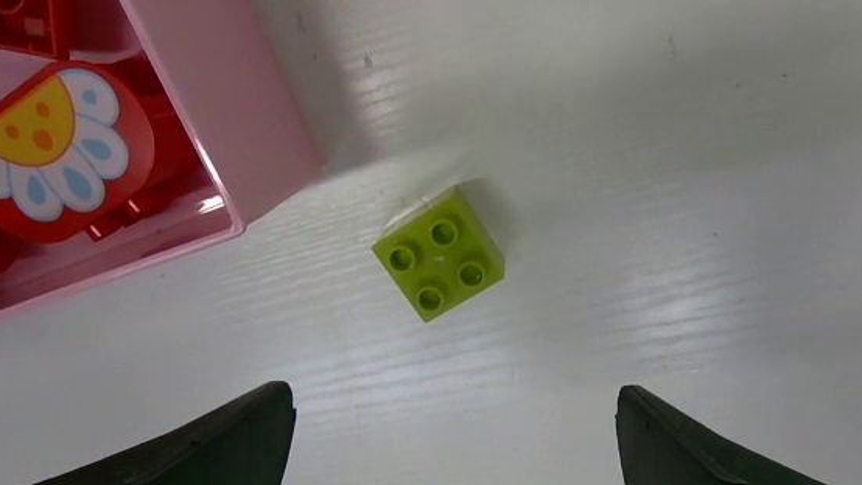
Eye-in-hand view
**In the camera view, which horizontal direction from the wider pink bin at (x=176, y=5) is the gripper in?**
right

**Of the two objects the red lego at (x=86, y=151) and the yellow-green brick at (x=439, y=257), which is at the smaller distance from the gripper's fingertips?**
yellow-green brick

**The wider pink bin at (x=176, y=5) doesn't move. Which direction in the frame, up or down, does the red lego at (x=86, y=151) have to travel to reach it?**
up

